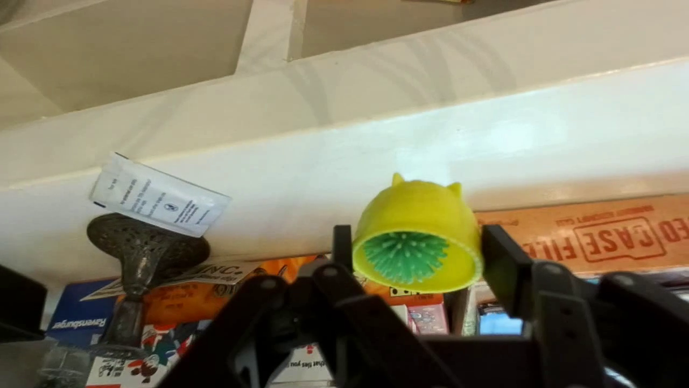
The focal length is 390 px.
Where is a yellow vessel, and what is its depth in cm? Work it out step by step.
Location: (417, 207)
Edges: (357, 225), (480, 245)
Apparent span = sqrt((480 - 357)^2 + (245 - 225)^2) = 125 px
Physical span: about 4.8 cm
Distance from the camera = focal length * physical span / apparent span = 390 * 4.8 / 125 = 15.0 cm
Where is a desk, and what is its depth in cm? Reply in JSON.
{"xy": [322, 167], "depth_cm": 24.5}
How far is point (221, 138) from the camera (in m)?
0.235
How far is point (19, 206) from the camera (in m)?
0.283
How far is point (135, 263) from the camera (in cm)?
29.9
